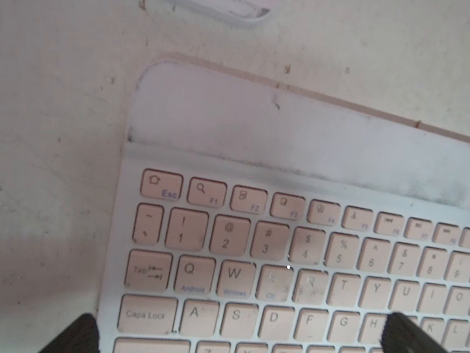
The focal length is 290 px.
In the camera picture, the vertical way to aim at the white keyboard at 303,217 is up.
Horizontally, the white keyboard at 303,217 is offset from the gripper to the right.
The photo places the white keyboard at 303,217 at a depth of 124 mm.
